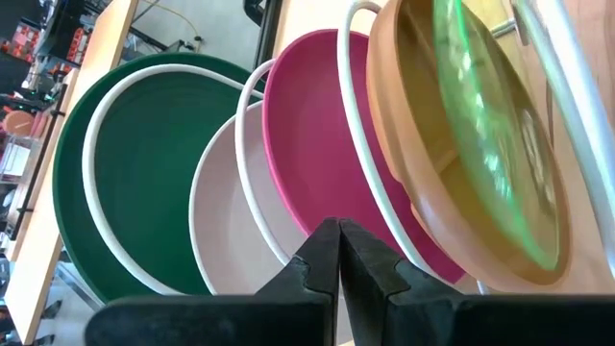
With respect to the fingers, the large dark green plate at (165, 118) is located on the left.
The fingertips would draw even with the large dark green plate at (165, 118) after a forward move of 0.136 m.
